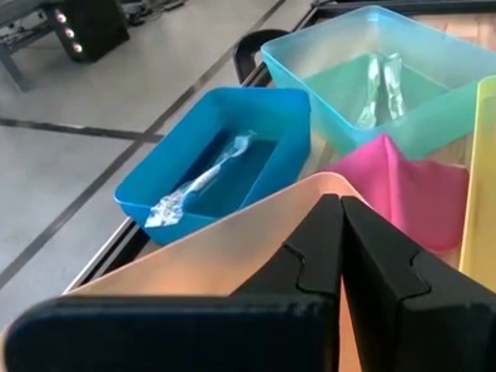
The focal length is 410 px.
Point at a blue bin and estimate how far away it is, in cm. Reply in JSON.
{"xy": [233, 110], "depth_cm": 54.7}
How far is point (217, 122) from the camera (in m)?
0.547
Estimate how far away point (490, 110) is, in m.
0.440
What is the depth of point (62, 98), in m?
2.790
